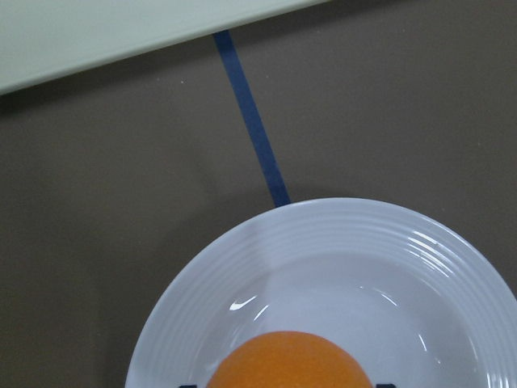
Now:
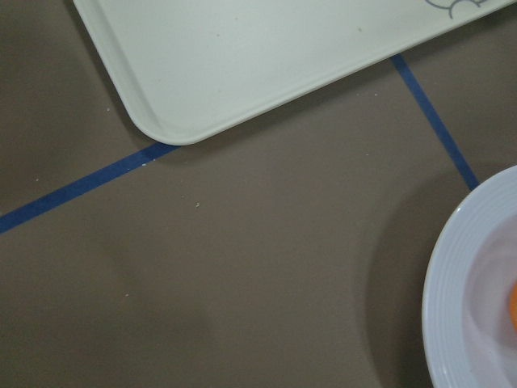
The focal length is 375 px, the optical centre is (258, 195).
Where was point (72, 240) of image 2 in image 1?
out of view
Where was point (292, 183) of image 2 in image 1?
[23, 169]
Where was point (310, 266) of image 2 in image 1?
[31, 274]
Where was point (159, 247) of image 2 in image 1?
out of view
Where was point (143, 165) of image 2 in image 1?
out of view
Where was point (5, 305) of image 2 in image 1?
out of view
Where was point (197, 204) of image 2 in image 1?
out of view
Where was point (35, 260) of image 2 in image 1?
out of view
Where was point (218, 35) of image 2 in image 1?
out of view
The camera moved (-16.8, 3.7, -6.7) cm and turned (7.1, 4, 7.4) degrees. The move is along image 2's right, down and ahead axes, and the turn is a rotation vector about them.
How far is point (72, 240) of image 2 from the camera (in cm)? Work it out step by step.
Same point in image 1: out of view, so can't triangulate
Estimated depth ≈ 24.0 cm
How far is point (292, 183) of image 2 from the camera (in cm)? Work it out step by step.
Same point in image 1: (23, 169)
Lens distortion: small
Corrected for the turn = (23, 169) rotated by (-7.1, -4, -7.4) degrees = (-15, 249)
Parallax in x = -15 − 292 = -307 px
Pixels from centre = -15 − 258 = -273 px
Depth = (focal length × move right − pixels from centre × move ahead) / parallax = (375 × (-16.8) − (-273) × (-6.7)) / (-307) = (-6300 − 1829.1) / (-307) = -8129.1 / (-307) = 26.5 cm
